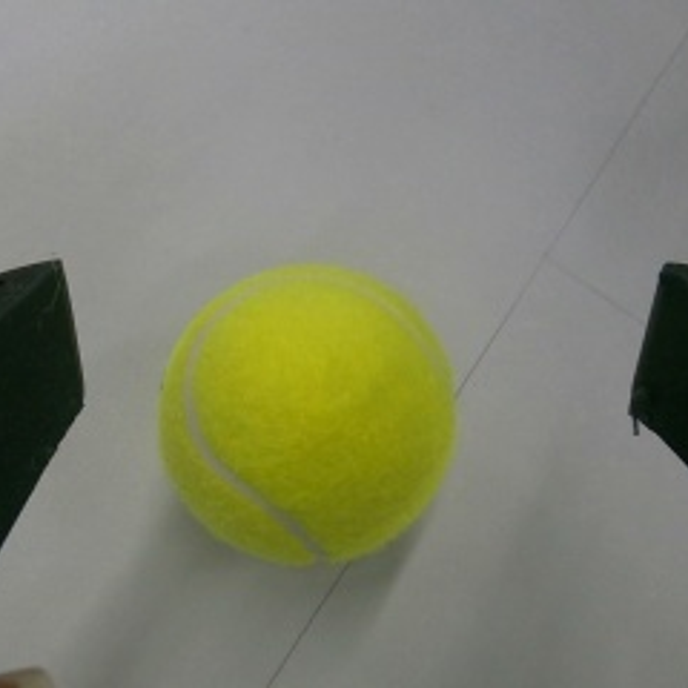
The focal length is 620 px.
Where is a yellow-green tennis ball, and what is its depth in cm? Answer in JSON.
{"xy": [308, 408], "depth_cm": 11.1}
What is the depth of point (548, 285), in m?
0.207
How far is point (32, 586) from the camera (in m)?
0.148
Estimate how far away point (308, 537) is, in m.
0.119
